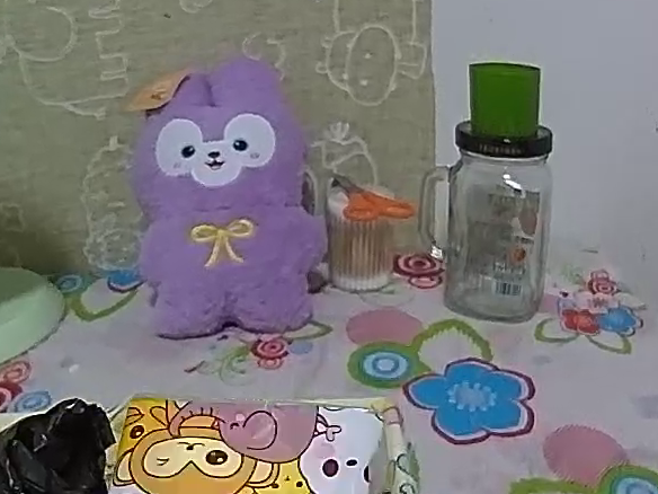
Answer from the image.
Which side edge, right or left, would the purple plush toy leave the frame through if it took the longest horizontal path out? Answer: right
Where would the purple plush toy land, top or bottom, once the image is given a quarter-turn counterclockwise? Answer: bottom
